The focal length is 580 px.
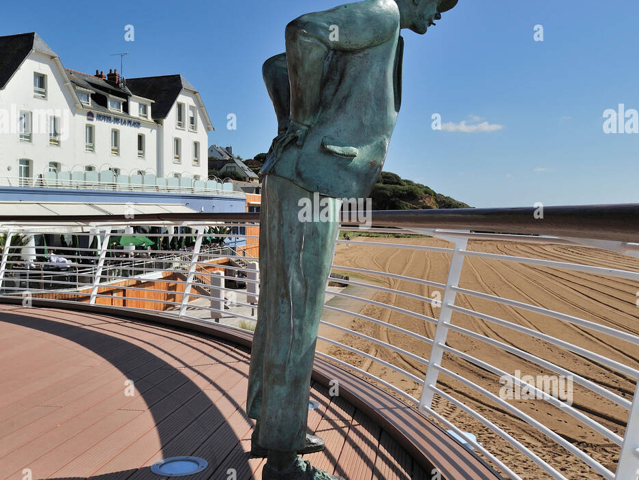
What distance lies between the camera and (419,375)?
995 centimetres

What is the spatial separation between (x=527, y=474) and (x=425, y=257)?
30.7 meters

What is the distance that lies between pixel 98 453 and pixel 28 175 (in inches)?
1105

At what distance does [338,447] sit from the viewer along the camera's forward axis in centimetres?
214

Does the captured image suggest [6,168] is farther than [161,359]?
Yes

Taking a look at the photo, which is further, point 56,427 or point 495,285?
point 495,285

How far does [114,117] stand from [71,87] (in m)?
3.60

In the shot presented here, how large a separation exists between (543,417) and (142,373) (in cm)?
595

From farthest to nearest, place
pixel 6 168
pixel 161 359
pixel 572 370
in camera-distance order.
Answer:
1. pixel 6 168
2. pixel 572 370
3. pixel 161 359

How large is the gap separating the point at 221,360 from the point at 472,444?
1725mm

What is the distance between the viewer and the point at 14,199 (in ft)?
73.9

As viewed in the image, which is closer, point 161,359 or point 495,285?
point 161,359

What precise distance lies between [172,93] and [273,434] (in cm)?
3821

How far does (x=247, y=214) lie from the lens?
12.1ft

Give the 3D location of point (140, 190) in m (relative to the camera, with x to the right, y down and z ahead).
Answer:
(-8.55, -2.39, 28.08)

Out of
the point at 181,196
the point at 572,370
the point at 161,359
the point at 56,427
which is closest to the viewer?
the point at 56,427

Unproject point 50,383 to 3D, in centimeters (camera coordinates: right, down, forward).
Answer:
(-136, 72, 297)

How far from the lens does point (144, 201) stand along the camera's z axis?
2820cm

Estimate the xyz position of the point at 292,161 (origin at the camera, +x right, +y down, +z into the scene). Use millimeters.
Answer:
(-76, -219, 1626)

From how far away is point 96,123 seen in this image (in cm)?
3156

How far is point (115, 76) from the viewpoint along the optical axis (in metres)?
37.4

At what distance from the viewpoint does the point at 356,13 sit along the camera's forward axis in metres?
1.54

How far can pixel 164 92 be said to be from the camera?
37.9 m
